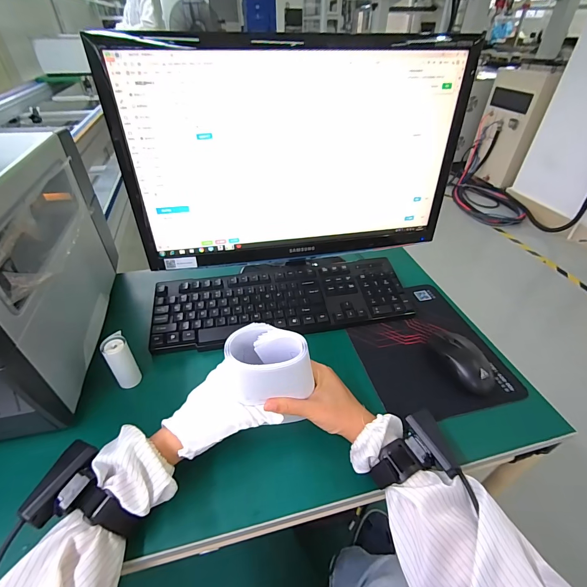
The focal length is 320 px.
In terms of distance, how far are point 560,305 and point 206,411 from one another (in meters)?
2.45

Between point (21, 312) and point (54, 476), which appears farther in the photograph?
point (21, 312)

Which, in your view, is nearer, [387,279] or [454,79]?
[454,79]

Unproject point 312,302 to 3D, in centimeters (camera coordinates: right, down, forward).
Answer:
(3.3, 1.7, 57.6)

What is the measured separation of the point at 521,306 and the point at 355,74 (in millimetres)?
2483

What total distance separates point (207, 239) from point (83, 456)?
1.128 feet

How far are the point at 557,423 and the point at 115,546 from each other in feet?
1.78

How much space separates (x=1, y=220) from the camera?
333mm

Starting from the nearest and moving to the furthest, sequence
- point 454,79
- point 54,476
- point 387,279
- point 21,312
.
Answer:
point 54,476, point 21,312, point 454,79, point 387,279

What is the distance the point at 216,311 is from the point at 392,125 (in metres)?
0.42

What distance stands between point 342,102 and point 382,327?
366mm

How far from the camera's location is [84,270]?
0.51 m

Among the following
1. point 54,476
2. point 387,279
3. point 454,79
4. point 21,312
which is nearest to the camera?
point 54,476

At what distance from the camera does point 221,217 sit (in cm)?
52.9

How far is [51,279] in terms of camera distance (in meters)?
0.42

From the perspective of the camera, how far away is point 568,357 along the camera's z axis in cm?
197.2

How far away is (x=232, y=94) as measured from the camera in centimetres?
43.3

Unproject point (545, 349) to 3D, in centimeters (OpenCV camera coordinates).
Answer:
(166.0, 36.7, 212.0)

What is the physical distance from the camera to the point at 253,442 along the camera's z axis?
413mm

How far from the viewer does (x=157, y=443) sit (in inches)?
13.65

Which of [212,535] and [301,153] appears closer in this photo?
[212,535]

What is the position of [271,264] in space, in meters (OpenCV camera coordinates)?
(-0.046, -0.063, 0.686)

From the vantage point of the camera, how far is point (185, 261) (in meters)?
0.56
